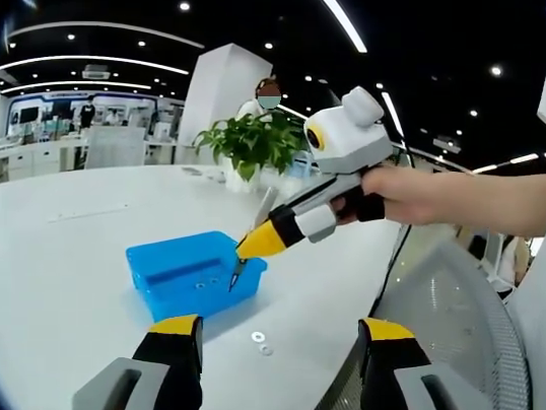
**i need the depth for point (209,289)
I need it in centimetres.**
22.0 centimetres

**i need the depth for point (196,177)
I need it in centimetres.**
94.9 centimetres

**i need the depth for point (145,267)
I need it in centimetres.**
26.0 centimetres

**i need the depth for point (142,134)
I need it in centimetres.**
138.9 centimetres

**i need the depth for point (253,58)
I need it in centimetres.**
295.9 centimetres

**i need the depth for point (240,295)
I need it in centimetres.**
27.0 centimetres

